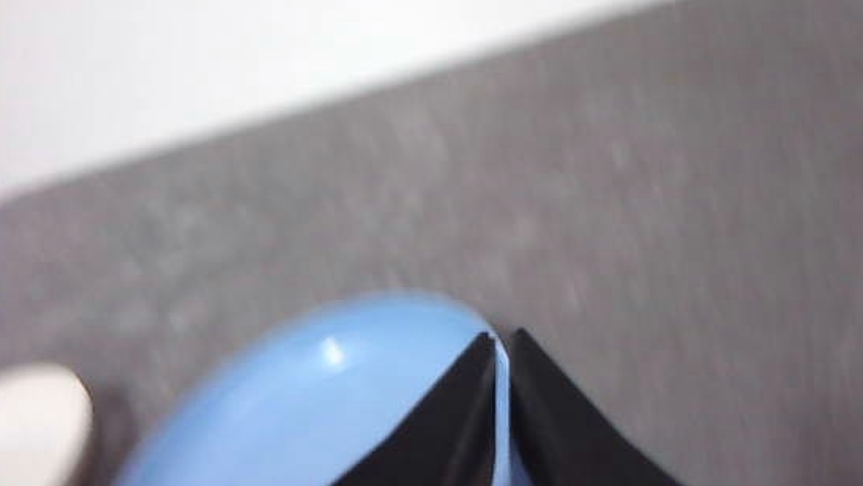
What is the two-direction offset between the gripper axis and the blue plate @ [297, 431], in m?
It's 0.099m to the left and 0.168m down in the gripper's frame.
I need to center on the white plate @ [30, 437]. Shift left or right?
I'd say left.
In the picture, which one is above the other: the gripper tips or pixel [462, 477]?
The gripper tips appear above pixel [462, 477] in the picture.
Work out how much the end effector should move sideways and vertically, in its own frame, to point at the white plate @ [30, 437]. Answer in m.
Shift 0.271m to the left and 0.214m down.
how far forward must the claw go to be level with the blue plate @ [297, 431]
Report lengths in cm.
17.9cm more.
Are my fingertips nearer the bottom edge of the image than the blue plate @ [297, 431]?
No.
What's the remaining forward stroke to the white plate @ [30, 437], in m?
Approx. 0.227m.
